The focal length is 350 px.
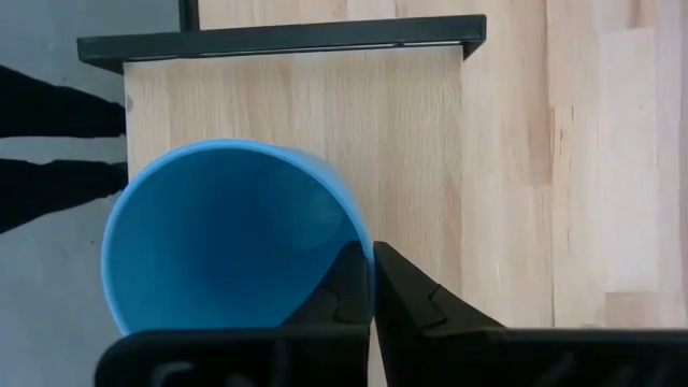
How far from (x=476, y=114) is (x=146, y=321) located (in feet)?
1.043

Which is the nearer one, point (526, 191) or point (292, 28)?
point (292, 28)

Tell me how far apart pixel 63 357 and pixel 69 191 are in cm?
73.8

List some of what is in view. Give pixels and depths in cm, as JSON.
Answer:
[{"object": "small bright blue cup", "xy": [215, 247], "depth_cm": 14.6}]

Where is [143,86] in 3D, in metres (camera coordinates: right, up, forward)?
(-0.118, 0.066, 0.206)

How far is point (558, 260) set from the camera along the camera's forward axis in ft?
1.088

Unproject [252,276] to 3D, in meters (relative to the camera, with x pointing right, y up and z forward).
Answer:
(-0.040, -0.036, 0.155)

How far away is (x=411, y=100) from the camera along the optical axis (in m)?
0.193

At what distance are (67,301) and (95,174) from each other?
562 mm

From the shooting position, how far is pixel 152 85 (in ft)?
0.676

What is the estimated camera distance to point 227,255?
15.0 cm

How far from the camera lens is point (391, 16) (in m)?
0.337

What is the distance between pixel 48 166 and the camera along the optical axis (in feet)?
3.010

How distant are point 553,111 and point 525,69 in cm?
4.8

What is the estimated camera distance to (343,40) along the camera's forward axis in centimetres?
16.9

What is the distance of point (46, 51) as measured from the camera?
3.959 feet

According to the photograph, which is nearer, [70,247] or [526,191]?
[526,191]

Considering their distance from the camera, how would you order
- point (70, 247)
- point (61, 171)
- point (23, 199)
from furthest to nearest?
point (70, 247) > point (61, 171) > point (23, 199)
